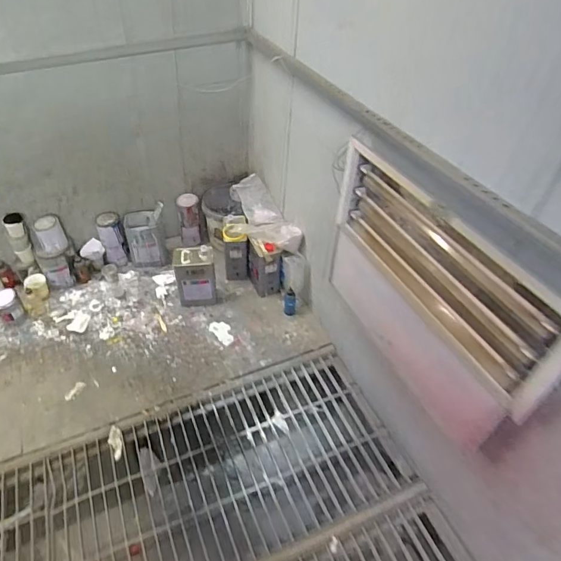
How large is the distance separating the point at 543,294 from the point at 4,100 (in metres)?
1.673

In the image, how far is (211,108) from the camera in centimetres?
175.7

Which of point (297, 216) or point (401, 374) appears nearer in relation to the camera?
point (401, 374)

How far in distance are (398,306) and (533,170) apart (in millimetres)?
486

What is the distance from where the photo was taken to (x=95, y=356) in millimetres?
1628

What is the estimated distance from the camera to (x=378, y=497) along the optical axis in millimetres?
1384

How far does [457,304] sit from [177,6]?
1.368 meters

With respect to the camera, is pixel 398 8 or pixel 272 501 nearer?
pixel 398 8

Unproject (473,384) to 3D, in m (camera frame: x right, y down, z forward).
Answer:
(0.430, 0.230, 1.017)

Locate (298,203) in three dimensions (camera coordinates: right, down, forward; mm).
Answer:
(69, -312, 1690)

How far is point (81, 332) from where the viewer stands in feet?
5.506

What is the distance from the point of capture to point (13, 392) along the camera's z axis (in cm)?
149.9

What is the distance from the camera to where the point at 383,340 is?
1311mm

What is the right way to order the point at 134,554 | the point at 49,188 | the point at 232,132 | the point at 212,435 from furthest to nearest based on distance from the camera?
the point at 232,132
the point at 49,188
the point at 212,435
the point at 134,554

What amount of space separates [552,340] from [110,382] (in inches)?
54.46

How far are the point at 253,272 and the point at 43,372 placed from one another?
3.062 feet

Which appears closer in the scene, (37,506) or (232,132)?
(37,506)

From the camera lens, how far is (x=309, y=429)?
1.537 metres

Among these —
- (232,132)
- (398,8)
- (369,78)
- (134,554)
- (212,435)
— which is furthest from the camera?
(232,132)

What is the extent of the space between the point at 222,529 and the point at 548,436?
2.998 feet

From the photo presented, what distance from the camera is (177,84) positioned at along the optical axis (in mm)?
1625

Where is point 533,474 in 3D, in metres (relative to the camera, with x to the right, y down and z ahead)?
(0.531, 0.407, 0.985)

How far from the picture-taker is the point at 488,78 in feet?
2.621
